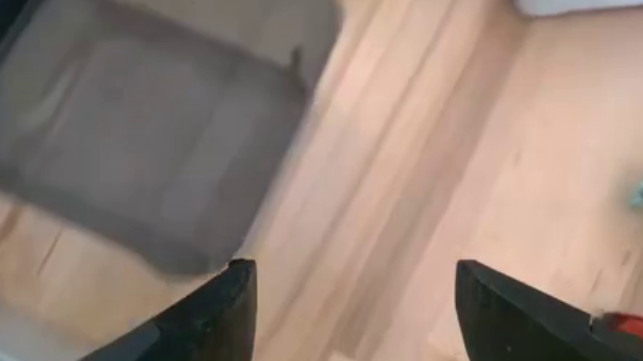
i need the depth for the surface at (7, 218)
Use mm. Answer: 251
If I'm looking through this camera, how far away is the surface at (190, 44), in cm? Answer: 27.9
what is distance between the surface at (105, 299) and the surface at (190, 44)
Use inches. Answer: 6.0
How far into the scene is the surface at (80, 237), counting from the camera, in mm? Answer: 251
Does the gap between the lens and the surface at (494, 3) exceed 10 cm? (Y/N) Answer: Y
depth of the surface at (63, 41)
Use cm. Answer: 27.5
